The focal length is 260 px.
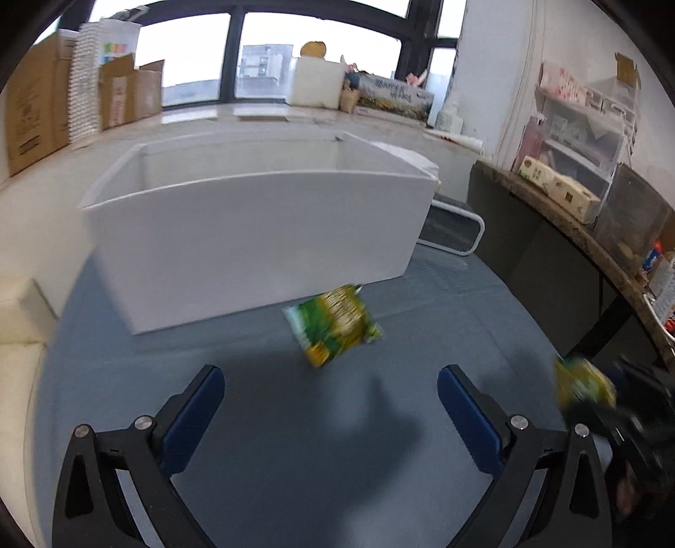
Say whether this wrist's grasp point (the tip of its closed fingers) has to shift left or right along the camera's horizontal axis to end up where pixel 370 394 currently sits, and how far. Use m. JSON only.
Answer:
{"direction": "right", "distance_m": 0.028}

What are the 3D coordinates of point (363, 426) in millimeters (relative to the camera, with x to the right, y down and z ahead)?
(21, 92, 161)

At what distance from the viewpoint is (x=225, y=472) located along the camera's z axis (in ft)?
0.396

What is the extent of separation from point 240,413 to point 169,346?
0.083 metres

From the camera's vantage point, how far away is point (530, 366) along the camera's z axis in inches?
8.55

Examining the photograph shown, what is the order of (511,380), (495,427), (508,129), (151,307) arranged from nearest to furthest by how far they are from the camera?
(495,427), (151,307), (511,380), (508,129)

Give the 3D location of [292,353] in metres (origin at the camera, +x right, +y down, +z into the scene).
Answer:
(-0.031, 0.048, 0.196)

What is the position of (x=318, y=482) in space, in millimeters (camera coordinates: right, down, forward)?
(-9, 116, 128)

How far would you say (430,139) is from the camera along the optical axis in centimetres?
51.1

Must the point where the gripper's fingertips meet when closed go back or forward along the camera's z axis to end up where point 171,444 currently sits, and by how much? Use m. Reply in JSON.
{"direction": "back", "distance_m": 0.072}

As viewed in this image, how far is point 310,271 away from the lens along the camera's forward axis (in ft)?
0.725

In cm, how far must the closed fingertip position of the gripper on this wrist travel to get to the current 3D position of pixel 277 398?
6.5

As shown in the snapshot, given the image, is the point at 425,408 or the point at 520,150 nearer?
the point at 425,408

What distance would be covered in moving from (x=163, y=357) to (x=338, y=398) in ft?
0.459

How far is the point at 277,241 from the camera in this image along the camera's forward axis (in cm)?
18.4

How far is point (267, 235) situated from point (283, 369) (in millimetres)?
98

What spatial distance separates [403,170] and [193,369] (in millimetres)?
271

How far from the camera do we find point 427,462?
0.470ft

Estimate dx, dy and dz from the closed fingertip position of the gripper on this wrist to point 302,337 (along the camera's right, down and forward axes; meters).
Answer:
(-0.024, 0.002, 0.077)

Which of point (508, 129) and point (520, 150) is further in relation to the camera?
point (520, 150)

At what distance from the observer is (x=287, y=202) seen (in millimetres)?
166

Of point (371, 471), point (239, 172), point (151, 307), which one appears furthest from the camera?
point (239, 172)

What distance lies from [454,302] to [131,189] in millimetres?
378

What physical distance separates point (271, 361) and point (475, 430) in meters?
0.151

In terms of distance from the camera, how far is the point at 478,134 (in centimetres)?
61.1

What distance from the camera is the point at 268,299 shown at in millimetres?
221

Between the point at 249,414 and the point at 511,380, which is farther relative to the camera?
the point at 511,380
